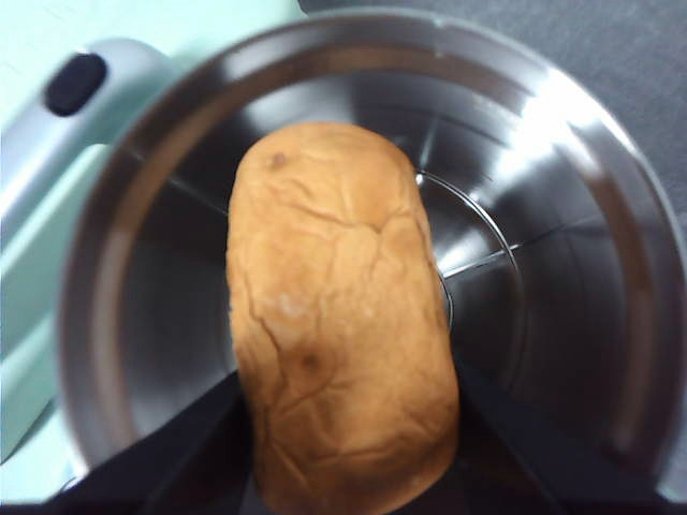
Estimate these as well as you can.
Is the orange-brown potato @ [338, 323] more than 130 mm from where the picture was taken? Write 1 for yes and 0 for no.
0

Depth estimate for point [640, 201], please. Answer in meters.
0.112 m

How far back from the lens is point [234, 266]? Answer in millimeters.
100 mm

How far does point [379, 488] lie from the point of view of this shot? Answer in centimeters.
8.9 cm

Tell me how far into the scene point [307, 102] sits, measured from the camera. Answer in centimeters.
14.1 cm

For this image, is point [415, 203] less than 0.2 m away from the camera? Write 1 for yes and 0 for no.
1

